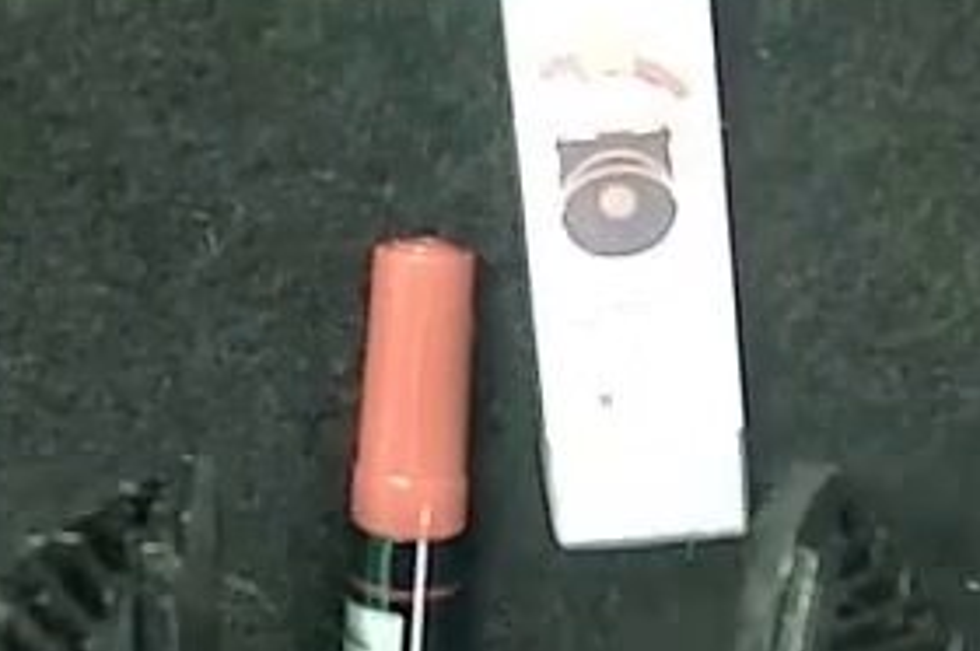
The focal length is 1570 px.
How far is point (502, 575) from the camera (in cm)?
15.6
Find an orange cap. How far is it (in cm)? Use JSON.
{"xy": [407, 488], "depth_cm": 14.5}
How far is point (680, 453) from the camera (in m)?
0.152
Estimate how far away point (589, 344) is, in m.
0.151
